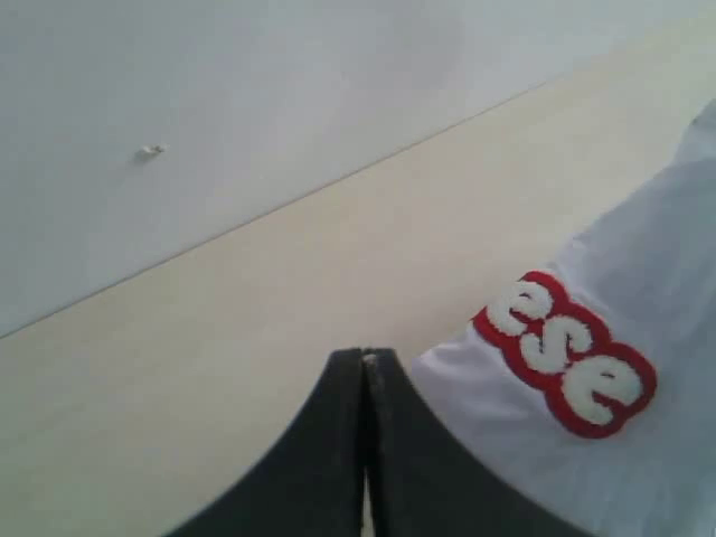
The distance from the surface at (290, 471) to the surface at (116, 286) is 0.50 m.
Along the camera's viewing axis, the surface at (226, 95) is 0.44 m out.
The scene depth at the surface at (225, 113) is 0.45 m.
The 3D distance between the surface at (225, 113) and the surface at (405, 421) comes to 0.41 m.
